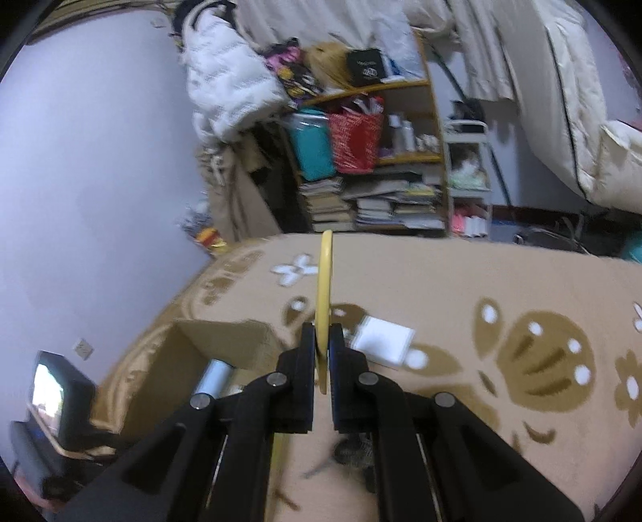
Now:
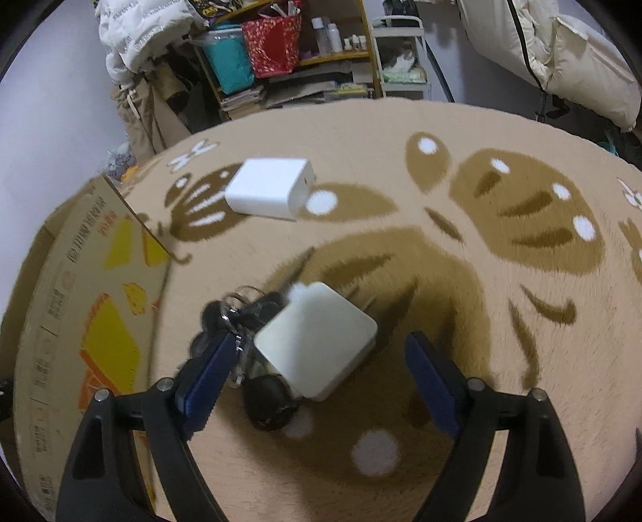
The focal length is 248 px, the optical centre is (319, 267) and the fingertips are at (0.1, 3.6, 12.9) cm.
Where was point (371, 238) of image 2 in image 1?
[444, 389]
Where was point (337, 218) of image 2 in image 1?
[425, 373]
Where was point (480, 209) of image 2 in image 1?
[512, 371]
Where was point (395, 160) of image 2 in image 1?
[464, 326]
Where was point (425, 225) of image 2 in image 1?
[476, 383]
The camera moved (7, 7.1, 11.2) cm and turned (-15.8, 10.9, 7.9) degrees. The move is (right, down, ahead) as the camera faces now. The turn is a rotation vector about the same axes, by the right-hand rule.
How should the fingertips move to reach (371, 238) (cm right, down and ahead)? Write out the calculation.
Match in image 1: (444, 389)
Lens distortion: too large to triangulate
Depth: about 16.7 cm
Right of the camera = (x - centre x) * depth / focal length = (371 - 319) * 16.7 / 248 = 3.5 cm
Down from the camera = (y - centre y) * depth / focal length = (238 - 267) * 16.7 / 248 = -2.0 cm
Offset = (right, down, depth) - fingertips = (3.5, -2.0, 16.7) - (0.1, 3.6, 12.9) = (3.4, -5.6, 3.8) cm
Between the fingers? no
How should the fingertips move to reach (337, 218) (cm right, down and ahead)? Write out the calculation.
Match in image 1: (425, 373)
Lens distortion: too large to triangulate
Depth: about 18.4 cm
Right of the camera = (x - centre x) * depth / focal length = (337 - 319) * 18.4 / 248 = 1.3 cm
Down from the camera = (y - centre y) * depth / focal length = (218 - 267) * 18.4 / 248 = -3.6 cm
Offset = (right, down, depth) - fingertips = (1.3, -3.6, 18.4) - (0.1, 3.6, 12.9) = (1.2, -7.2, 5.5) cm
Between the fingers? no
